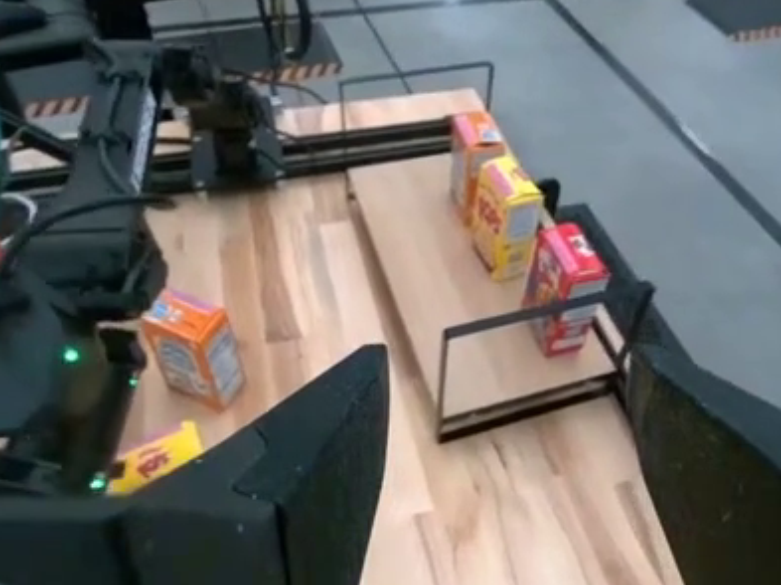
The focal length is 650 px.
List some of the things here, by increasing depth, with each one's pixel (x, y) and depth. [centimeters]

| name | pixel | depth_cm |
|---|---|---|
| orange snack box | [193, 347] | 59.1 |
| red snack box | [563, 265] | 62.0 |
| yellow snack box | [507, 207] | 68.4 |
| orange snack box | [475, 140] | 74.7 |

